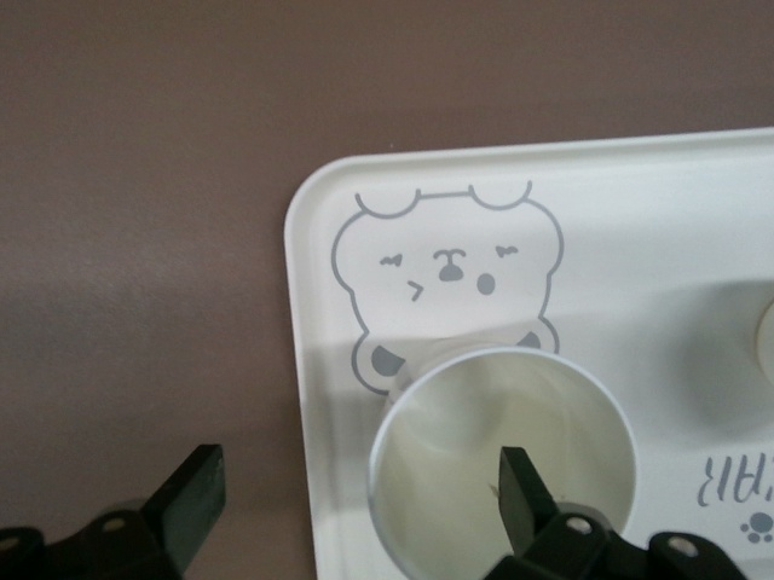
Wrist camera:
Does the TCP fall short of the cup near 481,399 after 3 cm along its heading?
(A) No
(B) Yes
Answer: B
Estimate how much forward motion is left before the fingertips come level with the tray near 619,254.
(A) 5.5 cm
(B) 10.4 cm
Answer: A
In its own camera frame, must the tool tip rise or drop to point straight at the cup near 481,399?
(A) up
(B) down
Answer: A
State whether the cup near 481,399 appears left or right of the gripper.
(A) left
(B) right
Answer: B
lateral offset of the tray from the gripper fingers?
(A) left 11.4 cm
(B) right 11.4 cm
Answer: B
